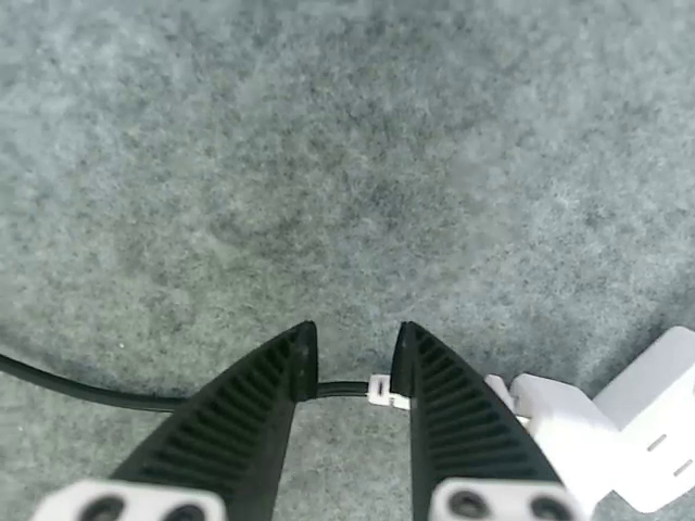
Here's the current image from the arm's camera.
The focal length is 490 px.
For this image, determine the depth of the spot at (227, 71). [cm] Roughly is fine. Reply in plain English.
The spot at (227, 71) lies at roughly 13 centimetres from the camera.
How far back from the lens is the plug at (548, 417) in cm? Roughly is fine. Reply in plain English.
Relative to the camera, the plug at (548, 417) sits at a depth of 13 centimetres.
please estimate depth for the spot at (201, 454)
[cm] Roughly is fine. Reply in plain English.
The spot at (201, 454) appears at a camera distance of 9 centimetres.
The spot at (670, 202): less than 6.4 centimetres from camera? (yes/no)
no
